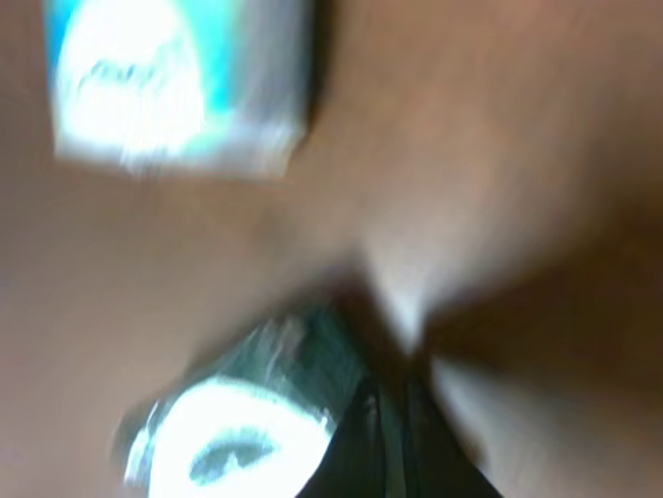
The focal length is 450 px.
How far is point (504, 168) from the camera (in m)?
0.096
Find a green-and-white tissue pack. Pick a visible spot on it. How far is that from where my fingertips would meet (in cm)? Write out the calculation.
Where the fingertips would meet: pixel (377, 412), depth ~ 9.5 cm
Green-and-white tissue pack: pixel (178, 74), depth ~ 8.5 cm
Forward = object depth - fingertip depth = 8.5 - 9.5 = -1.0 cm
Right of the fingertips ~ -3.8 cm
Down from the fingertips ~ -6.8 cm
Straight-line distance = sqrt(forward**2 + right**2 + down**2) = sqrt((-1.0)**2 + (-3.8)**2 + (-6.8)**2) = 7.9 cm
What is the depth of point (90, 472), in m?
0.157
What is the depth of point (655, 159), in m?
0.086
